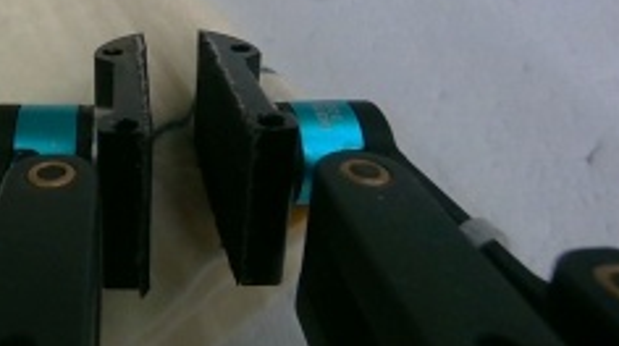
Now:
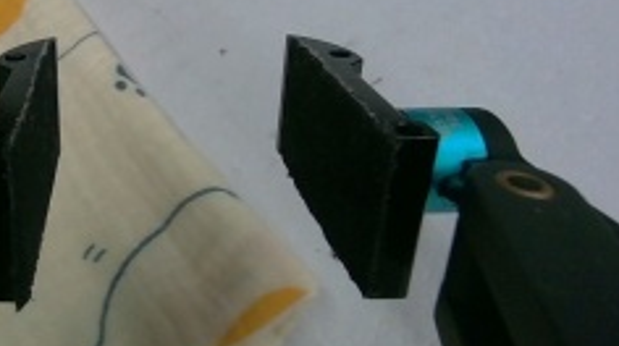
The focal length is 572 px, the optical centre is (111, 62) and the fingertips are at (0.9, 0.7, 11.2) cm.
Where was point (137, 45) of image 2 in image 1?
out of view
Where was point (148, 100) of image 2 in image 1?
out of view
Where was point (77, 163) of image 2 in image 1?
[62, 35]
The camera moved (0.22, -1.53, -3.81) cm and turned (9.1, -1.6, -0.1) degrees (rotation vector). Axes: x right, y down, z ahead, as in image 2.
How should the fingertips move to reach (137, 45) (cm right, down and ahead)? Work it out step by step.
In image 1: out of view, so can't triangulate
Depth by eye ≈ 18.3 cm
Right of the camera = (x − centre x) × depth ÷ focal length = (137 − 111) × 18.3 ÷ 572 = 0.8 cm
Down from the camera = (y − centre y) × depth ÷ focal length = (45 − 62) × 18.3 ÷ 572 = -0.5 cm
From the fingertips = (right, down, depth) − fingertips = (0.8, -0.5, 18.3) − (0.9, 0.7, 11.2) = (-0.1, -1.2, 7.1) cm
Between the fingers? no
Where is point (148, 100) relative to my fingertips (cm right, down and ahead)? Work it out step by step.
In image 1: out of view, so can't triangulate
Depth by eye ≈ 16.3 cm
Right of the camera = (x − centre x) × depth ÷ focal length = (148 − 111) × 16.3 ÷ 572 = 1.1 cm
Down from the camera = (y − centre y) × depth ÷ focal length = (100 − 62) × 16.3 ÷ 572 = 1.1 cm
From the fingertips = (right, down, depth) − fingertips = (1.1, 1.1, 16.3) − (0.9, 0.7, 11.2) = (0.2, 0.4, 5.1) cm
Between the fingers? no
